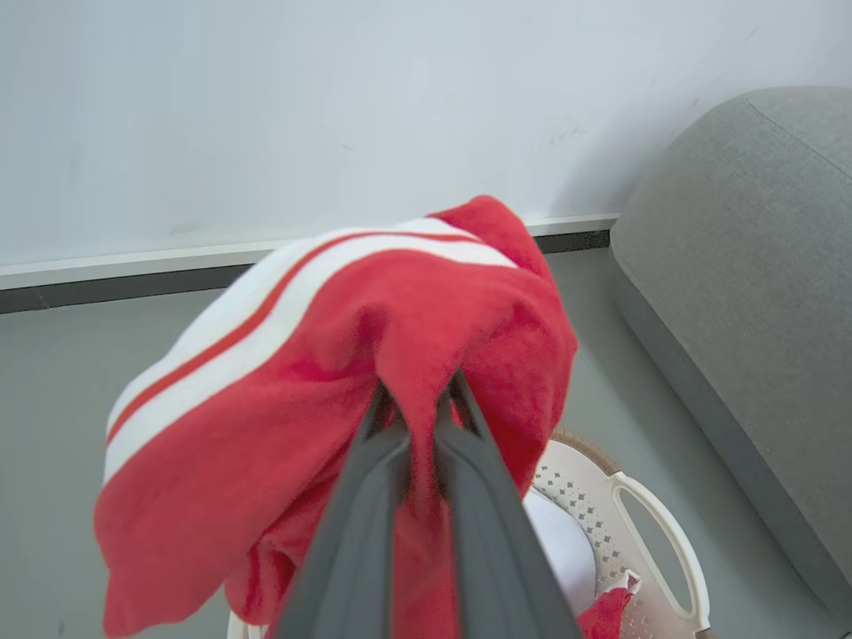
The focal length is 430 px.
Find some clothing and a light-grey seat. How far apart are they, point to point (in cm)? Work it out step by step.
Clothing: at (417, 300), depth ≈ 9.6 cm
Light-grey seat: at (796, 232), depth ≈ 37.7 cm
Offset across the image ≈ 35.4 cm
Depth offset = 37.7 − 9.6 = 28.1 cm
Total distance = √(offset across the image² + depth offset²) = √(35.4² + 28.1²) = 45.2 cm
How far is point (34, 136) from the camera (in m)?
0.391
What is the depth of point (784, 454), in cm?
40.8
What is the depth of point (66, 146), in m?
0.407
